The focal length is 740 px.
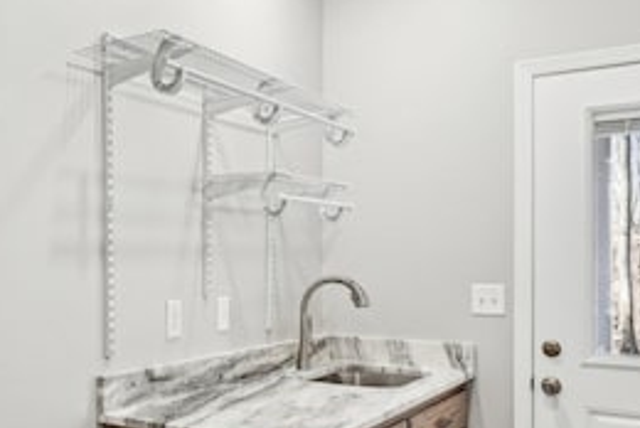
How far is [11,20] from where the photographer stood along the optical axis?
1.70 m

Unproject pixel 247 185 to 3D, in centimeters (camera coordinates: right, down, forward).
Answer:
(-24, -9, 236)

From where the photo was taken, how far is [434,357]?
9.93 ft

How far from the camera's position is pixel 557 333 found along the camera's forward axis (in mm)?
2886

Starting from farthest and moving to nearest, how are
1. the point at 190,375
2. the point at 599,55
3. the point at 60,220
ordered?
the point at 599,55 → the point at 190,375 → the point at 60,220

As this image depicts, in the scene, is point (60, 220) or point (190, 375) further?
point (190, 375)

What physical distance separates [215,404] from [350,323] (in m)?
1.15

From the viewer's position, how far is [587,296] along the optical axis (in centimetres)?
285

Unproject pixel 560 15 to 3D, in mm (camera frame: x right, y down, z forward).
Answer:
(803, -689, 2982)

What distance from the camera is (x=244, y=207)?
8.74ft

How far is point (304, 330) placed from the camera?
283cm

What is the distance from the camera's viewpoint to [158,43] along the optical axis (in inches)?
75.5

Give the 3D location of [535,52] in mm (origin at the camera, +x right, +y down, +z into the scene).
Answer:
(732, -569, 3001)

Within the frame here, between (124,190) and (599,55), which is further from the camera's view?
(599,55)

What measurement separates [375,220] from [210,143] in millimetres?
942

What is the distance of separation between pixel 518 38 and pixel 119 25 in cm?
158

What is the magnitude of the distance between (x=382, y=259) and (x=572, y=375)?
2.58ft

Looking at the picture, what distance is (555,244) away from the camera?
290cm

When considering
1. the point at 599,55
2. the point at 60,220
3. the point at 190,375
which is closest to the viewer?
the point at 60,220

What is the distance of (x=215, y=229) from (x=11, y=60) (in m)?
0.98

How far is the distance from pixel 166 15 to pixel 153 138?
389mm

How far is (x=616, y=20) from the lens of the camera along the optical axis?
9.53 feet
